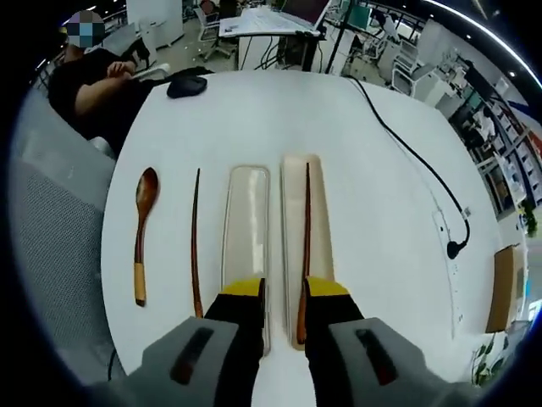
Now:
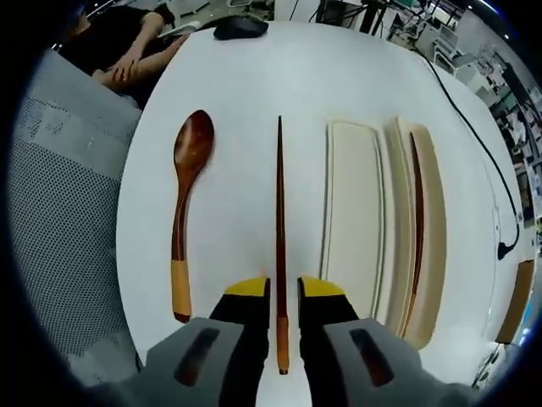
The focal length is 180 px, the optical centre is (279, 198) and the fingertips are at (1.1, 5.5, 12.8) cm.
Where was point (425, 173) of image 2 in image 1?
[314, 196]
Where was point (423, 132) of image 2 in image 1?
[316, 161]
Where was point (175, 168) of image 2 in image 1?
[136, 205]
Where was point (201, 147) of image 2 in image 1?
[150, 193]
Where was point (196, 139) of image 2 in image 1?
[147, 187]
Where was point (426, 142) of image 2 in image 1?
[317, 169]
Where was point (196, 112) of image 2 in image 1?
[148, 169]
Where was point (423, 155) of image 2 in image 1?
[313, 181]
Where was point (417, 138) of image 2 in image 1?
[311, 167]
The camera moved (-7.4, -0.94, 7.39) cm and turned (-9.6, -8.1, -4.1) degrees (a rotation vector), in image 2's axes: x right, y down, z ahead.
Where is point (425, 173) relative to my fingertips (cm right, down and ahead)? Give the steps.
Match in image 1: (314, 196)
Lens distortion: too large to triangulate
Estimated depth ≈ 13.9 cm
Right of the camera ≈ 15.1 cm
Down from the camera ≈ -2.6 cm
Offset = (right, down, depth) - fingertips = (15.1, -2.6, 13.9) - (1.1, 5.5, 12.8) = (14.0, -8.1, 1.1) cm
Between the fingers? no
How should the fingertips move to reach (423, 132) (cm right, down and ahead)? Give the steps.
Match in image 1: (316, 161)
Lens distortion: too large to triangulate
Estimated depth ≈ 14.3 cm
Right of the camera ≈ 16.1 cm
Down from the camera ≈ -7.4 cm
Offset = (right, down, depth) - fingertips = (16.1, -7.4, 14.3) - (1.1, 5.5, 12.8) = (15.0, -12.9, 1.5) cm
Between the fingers? no
